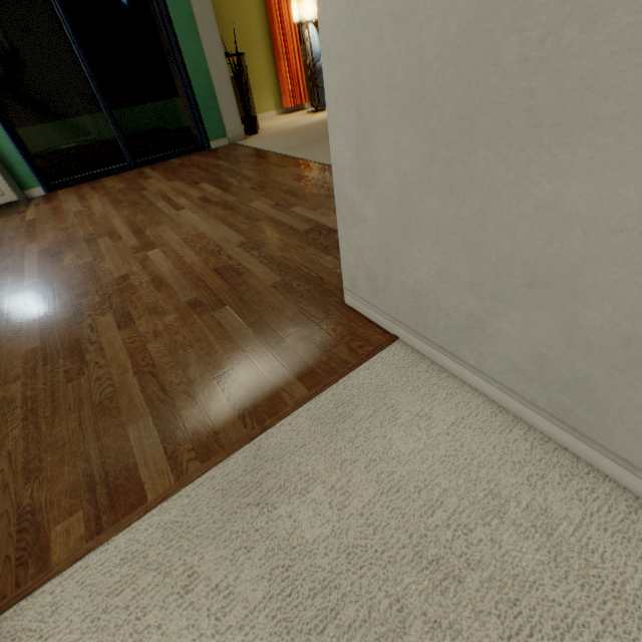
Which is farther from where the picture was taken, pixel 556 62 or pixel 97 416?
pixel 97 416

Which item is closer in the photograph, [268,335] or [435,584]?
[435,584]

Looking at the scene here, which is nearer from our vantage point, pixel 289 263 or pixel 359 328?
pixel 359 328

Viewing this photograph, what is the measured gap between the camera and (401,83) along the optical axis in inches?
28.2

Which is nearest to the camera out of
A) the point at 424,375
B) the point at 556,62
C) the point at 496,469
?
the point at 556,62

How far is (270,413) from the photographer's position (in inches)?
39.8

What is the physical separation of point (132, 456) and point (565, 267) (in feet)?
3.93

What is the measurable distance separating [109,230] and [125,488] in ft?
7.25

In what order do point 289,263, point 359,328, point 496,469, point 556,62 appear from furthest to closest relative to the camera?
point 289,263
point 359,328
point 496,469
point 556,62

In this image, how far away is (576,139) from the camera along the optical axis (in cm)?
52

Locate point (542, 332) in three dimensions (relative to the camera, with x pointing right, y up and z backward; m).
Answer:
(0.50, -0.03, -0.73)

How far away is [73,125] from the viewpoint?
11.8 meters

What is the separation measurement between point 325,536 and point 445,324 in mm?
645

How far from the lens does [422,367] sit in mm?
1073

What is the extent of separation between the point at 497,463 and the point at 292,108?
6882 millimetres

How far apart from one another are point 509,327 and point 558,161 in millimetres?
379

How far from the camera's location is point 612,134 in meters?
0.48

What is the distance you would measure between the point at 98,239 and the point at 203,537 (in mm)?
2331

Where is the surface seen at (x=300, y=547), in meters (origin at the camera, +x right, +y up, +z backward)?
(-0.05, -0.51, -0.73)

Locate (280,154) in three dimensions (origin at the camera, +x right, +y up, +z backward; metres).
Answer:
(-0.45, 1.86, -3.59)

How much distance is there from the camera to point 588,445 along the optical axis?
77 cm

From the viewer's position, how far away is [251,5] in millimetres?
4953

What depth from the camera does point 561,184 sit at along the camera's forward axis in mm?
565
